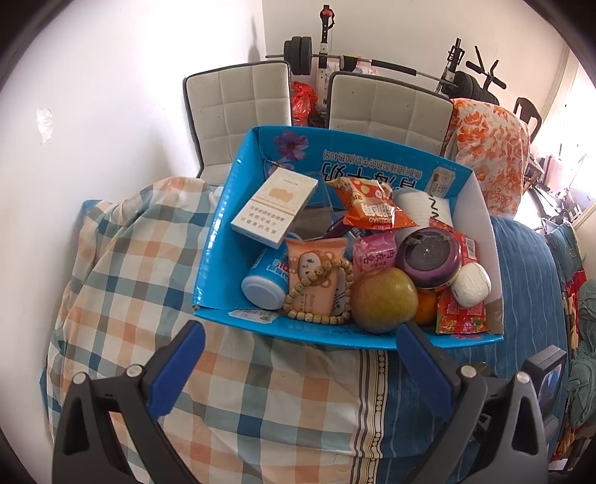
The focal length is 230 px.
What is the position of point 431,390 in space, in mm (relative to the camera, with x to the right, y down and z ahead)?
(55, 56, 68)

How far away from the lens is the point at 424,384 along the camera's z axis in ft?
0.242

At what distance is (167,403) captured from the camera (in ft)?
0.208

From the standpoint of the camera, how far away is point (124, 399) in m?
0.047

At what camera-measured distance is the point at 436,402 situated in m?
0.061

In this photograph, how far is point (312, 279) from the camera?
23.4 cm

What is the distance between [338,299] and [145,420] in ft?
0.685

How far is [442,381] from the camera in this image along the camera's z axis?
0.061 meters

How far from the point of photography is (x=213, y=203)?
0.386m

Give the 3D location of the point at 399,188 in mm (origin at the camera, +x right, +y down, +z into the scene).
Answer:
(155, -93, 306)

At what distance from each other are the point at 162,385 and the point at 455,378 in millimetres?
106

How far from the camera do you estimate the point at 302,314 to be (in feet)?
0.767
